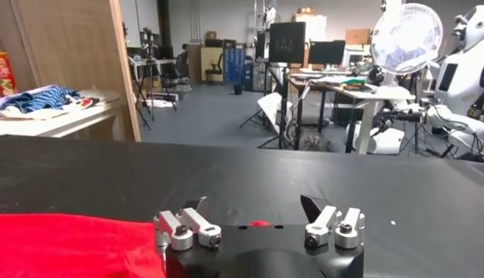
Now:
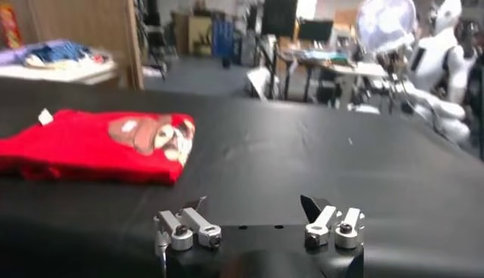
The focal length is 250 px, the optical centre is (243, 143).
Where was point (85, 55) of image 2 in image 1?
[71, 100]
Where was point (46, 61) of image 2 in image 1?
[25, 111]
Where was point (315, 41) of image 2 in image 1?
[327, 63]
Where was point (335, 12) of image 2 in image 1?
[346, 32]
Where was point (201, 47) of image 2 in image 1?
[213, 75]
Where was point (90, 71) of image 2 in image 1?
[74, 117]
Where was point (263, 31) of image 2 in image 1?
[271, 58]
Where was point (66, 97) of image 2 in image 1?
[17, 162]
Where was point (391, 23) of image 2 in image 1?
[409, 41]
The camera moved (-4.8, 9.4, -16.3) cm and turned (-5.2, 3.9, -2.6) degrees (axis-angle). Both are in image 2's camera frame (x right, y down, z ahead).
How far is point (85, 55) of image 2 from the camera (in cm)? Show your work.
In image 1: (71, 100)
Lens distortion: small
With the camera's turn undone = (71, 100) rotated by (5.2, -3.9, 2.6) degrees = (43, 64)
Parallax in x = 43 - 85 = -42 px
Pixels from centre = 43 - 243 = -200 px
Depth = (focal length * move right - pixels from centre * move ahead) / parallax = (250 * (-4.8) - (-200) * (-16.3)) / (-42) = (-1200 - 3260) / (-42) = -4460 / (-42) = 106.2 cm
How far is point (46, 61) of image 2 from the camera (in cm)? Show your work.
In image 1: (25, 111)
Lens distortion: small
With the camera's turn undone = (25, 111) rotated by (5.2, -3.9, 2.6) degrees = (-9, 73)
Parallax in x = -9 - 46 = -55 px
Pixels from centre = -9 - 243 = -252 px
Depth = (focal length * move right - pixels from centre * move ahead) / parallax = (250 * (-4.8) - (-252) * (-16.3)) / (-55) = (-1200 - 4107.6) / (-55) = -5307.6 / (-55) = 96.5 cm
